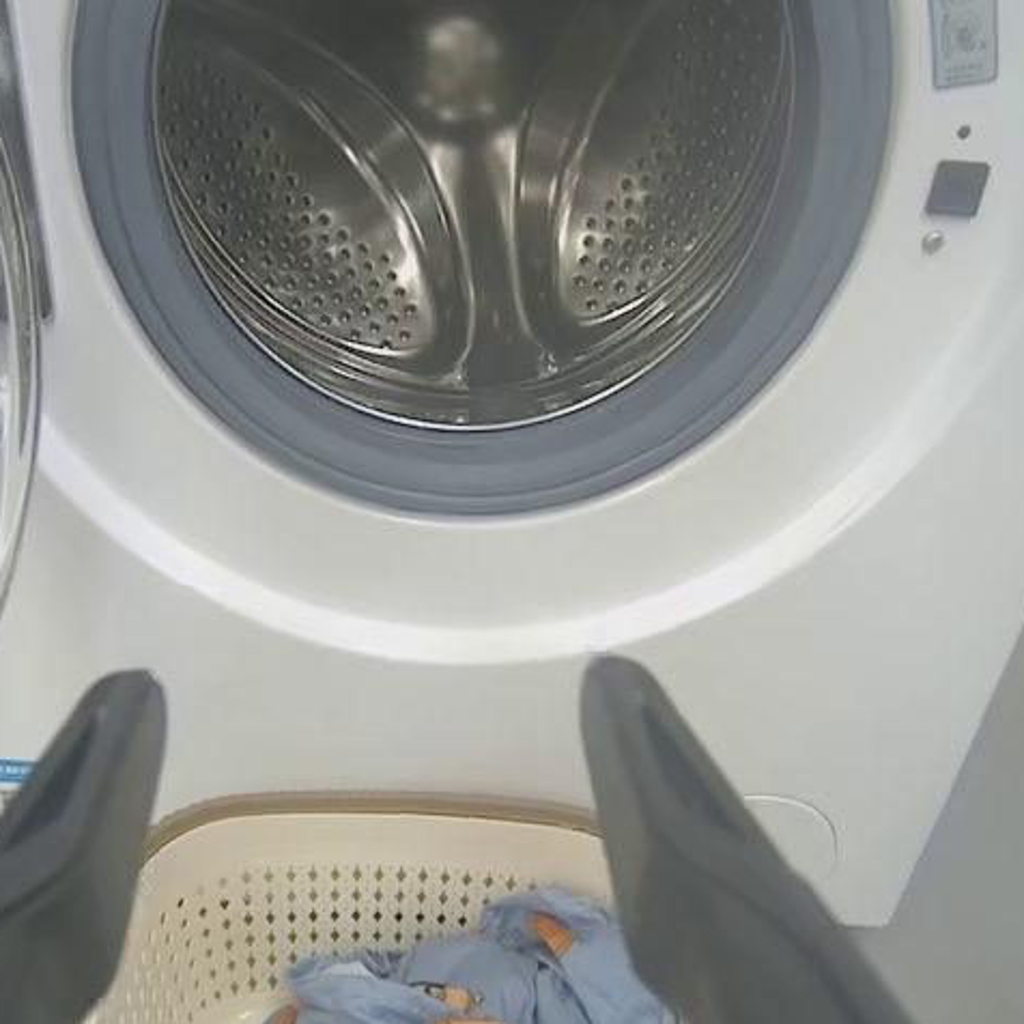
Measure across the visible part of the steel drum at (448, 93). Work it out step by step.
Physical size ≈ 26.2 cm
Edge pixels: (158, 93), (788, 93)
Size in pixels = 788 − 158 = 630 px
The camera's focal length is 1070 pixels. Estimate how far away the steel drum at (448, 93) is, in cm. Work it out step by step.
Distance = focal length × physical size / size in pixels = 1070 × 26.2 / 630 = 44.5 cm
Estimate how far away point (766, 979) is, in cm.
6.9
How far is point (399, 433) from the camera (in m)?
0.53
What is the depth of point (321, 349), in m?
0.51
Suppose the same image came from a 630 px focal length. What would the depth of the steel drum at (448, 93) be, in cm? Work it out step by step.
Distance = focal length × physical size / size in pixels = 630 × 26.2 / 630 = 26.2 cm
